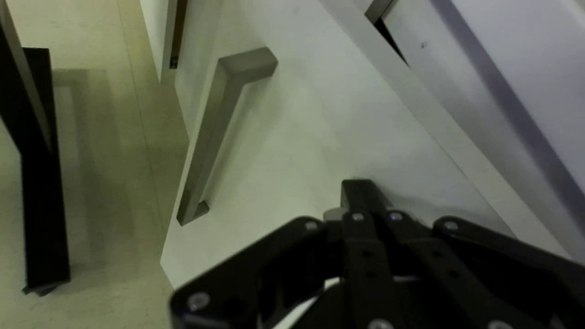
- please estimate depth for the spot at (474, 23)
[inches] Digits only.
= 7.4
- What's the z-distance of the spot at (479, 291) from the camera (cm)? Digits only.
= 8.0
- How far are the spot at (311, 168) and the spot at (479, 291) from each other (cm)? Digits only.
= 12.9
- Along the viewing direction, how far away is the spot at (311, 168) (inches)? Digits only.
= 7.9
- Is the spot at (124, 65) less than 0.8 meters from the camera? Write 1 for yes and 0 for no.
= 0
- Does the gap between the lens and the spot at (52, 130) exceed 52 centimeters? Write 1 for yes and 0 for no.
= 1
